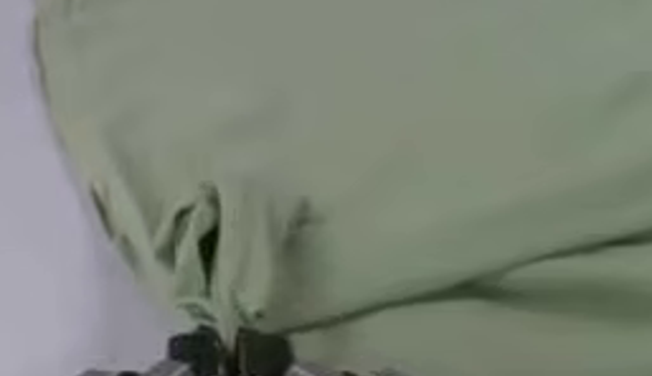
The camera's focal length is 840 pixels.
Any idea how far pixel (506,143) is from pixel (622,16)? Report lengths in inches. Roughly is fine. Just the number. 5
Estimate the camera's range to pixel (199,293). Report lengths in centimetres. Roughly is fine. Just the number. 27
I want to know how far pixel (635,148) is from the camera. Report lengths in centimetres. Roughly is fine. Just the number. 32
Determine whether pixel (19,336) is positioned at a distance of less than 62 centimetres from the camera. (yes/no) yes
